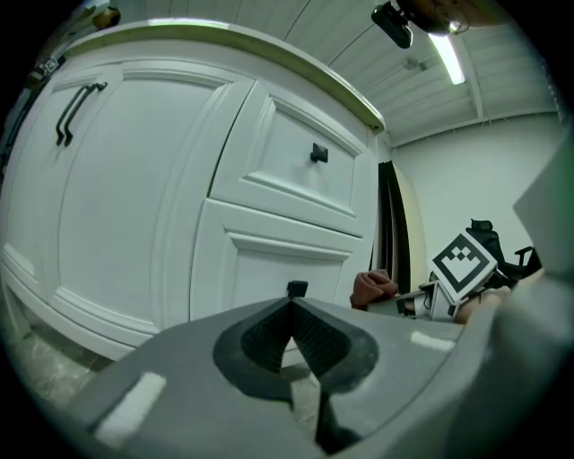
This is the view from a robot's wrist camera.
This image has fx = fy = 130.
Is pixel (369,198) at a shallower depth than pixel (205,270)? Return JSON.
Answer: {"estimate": false}
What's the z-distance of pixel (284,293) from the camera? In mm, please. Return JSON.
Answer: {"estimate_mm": 194}
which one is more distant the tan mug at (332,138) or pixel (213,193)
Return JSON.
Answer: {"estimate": null}
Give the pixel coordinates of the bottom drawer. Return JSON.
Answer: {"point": [279, 259]}
